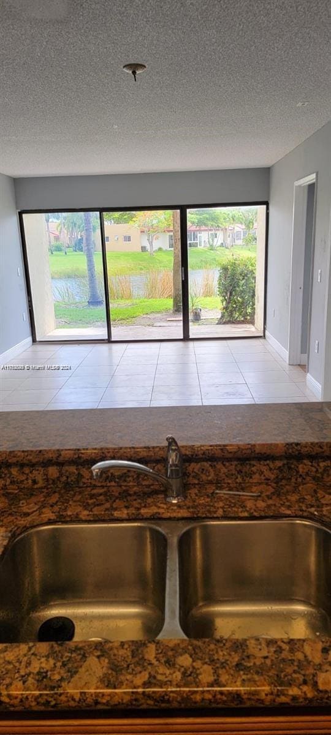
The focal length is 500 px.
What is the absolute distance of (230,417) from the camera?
155 cm

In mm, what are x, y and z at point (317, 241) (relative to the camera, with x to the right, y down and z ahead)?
(1435, -1192, 4727)

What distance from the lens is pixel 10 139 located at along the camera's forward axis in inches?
178

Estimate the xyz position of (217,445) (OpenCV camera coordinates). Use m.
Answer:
(0.14, 0.21, 1.34)

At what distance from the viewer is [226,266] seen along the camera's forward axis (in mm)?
7637

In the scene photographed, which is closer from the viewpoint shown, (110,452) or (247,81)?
(110,452)

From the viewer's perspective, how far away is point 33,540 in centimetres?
120

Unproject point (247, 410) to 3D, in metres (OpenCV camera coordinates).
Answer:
(0.26, 0.14, 1.62)

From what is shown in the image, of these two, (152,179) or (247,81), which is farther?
(152,179)

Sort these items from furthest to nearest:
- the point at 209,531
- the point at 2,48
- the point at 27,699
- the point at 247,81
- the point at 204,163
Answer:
the point at 204,163
the point at 247,81
the point at 2,48
the point at 209,531
the point at 27,699

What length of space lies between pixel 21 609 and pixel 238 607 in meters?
0.52

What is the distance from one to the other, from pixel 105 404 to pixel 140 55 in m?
2.94

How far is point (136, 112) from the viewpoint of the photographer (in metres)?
3.71

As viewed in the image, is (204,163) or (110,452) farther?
(204,163)

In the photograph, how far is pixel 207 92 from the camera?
327 cm

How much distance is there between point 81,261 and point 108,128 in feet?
11.7

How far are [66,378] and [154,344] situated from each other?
2042mm

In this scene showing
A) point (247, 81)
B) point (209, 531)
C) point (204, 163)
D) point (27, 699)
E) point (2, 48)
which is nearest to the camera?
point (27, 699)

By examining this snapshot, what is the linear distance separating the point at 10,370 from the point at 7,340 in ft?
2.22

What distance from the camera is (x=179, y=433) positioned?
1428mm

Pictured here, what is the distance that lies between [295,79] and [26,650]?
3.35 meters

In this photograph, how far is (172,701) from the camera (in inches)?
29.0

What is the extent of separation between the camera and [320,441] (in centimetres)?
133
